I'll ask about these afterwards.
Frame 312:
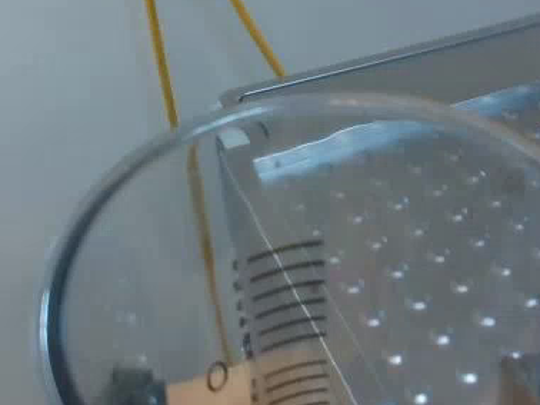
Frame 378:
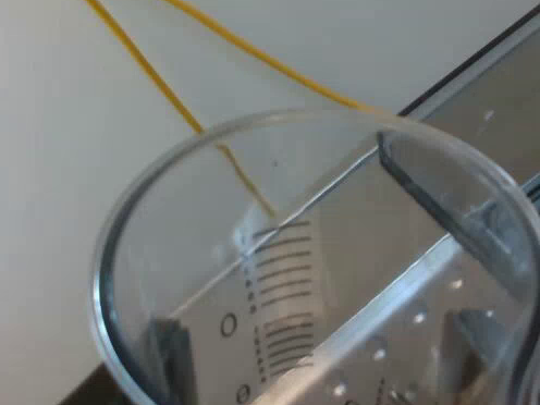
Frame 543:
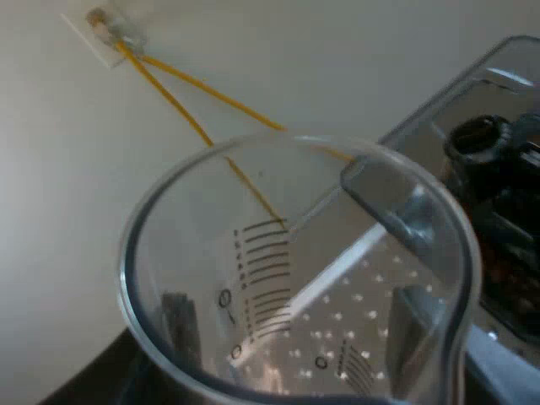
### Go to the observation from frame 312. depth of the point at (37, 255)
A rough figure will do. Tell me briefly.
The point at (37, 255) is at a depth of 1118mm.

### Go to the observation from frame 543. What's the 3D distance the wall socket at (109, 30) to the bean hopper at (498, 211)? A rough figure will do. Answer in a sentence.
The distance separating the wall socket at (109, 30) and the bean hopper at (498, 211) is roughly 763mm.

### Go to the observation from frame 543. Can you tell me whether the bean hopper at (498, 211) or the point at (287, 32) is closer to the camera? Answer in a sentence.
Between the bean hopper at (498, 211) and the point at (287, 32), the lens is nearest to the bean hopper at (498, 211).

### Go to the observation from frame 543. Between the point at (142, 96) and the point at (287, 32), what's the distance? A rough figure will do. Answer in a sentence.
The direct distance between the point at (142, 96) and the point at (287, 32) works out to 291mm.

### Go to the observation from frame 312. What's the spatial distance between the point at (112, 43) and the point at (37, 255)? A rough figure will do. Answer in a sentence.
The straight-line distance between the point at (112, 43) and the point at (37, 255) is 292mm.

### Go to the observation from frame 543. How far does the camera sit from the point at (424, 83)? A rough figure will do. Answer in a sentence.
The distance between the lens and the point at (424, 83) is 1080mm.

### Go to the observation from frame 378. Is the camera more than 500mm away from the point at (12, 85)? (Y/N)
Y

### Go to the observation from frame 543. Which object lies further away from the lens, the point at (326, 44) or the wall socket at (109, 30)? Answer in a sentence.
When the point at (326, 44) and the wall socket at (109, 30) are compared by camera distance, the farther is the point at (326, 44).

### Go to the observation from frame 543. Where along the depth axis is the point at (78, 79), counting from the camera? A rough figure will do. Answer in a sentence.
The camera sees the point at (78, 79) at a depth of 871mm.

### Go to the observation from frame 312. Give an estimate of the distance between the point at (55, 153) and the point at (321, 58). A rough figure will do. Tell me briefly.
The point at (55, 153) and the point at (321, 58) are 353mm apart.

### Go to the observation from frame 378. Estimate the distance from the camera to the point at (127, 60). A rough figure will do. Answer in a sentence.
Relative to the camera, the point at (127, 60) sits at a depth of 847mm.

